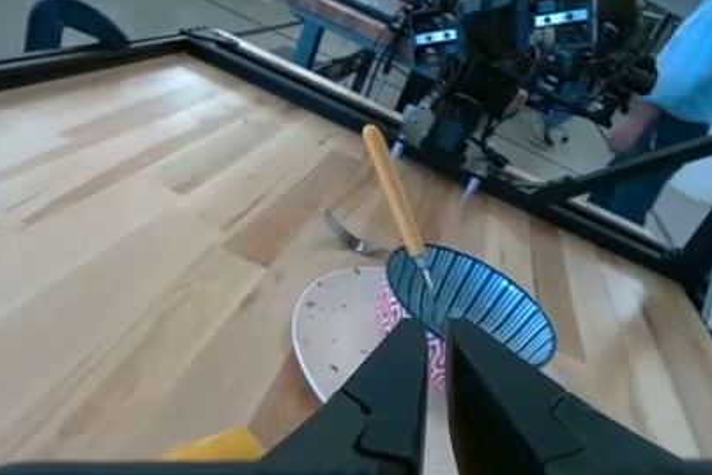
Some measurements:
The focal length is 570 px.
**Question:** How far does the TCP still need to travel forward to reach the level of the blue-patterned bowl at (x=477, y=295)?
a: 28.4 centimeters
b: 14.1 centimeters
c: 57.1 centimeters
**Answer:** a

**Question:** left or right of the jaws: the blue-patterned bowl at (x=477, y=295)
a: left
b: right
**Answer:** b

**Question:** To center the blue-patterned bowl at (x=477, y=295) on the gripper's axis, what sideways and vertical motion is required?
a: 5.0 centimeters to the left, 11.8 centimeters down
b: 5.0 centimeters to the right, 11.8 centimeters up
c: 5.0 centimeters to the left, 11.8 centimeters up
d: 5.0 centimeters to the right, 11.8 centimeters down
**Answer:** d

